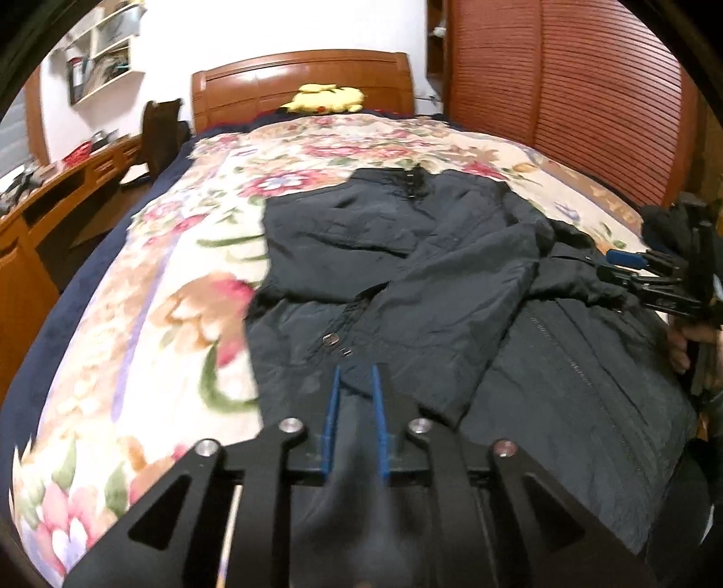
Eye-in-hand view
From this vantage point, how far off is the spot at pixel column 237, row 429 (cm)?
18.4
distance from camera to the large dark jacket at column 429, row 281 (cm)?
26.1
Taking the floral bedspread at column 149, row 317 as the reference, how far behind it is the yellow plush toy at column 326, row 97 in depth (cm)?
97.3
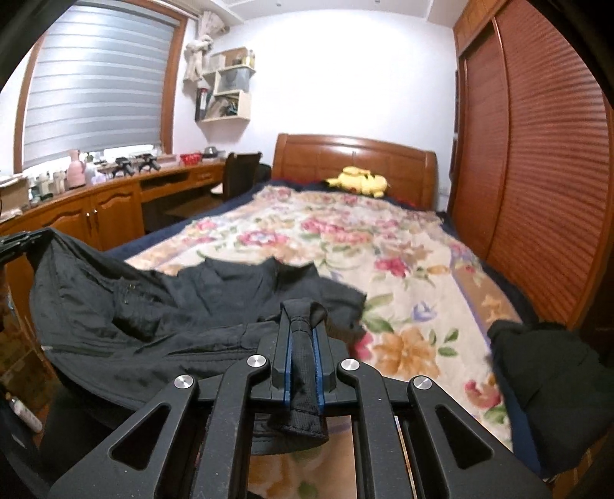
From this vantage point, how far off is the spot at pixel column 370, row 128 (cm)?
179.4
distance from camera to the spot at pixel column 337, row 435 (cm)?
26.5
